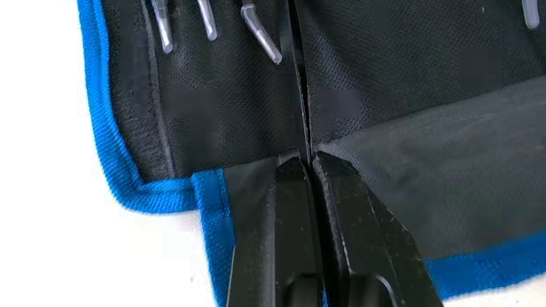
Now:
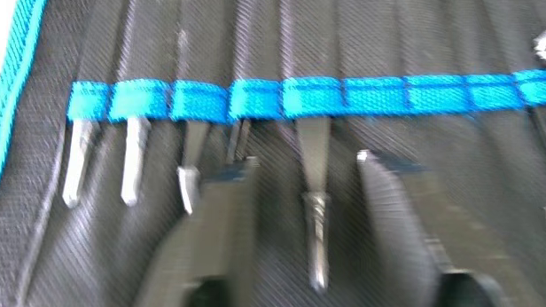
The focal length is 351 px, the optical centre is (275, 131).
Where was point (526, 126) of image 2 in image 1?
out of view
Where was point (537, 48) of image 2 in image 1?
out of view
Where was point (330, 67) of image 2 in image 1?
out of view
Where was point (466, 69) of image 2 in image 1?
out of view
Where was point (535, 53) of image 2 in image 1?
out of view
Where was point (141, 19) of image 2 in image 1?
out of view
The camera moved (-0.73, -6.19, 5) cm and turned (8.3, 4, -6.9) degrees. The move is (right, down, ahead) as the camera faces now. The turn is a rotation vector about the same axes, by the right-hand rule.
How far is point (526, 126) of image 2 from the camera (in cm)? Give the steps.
In image 1: out of view, so can't triangulate
Depth by eye ≈ 10.8 cm
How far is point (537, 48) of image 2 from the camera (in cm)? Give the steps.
In image 1: out of view, so can't triangulate
Depth by eye ≈ 11.4 cm
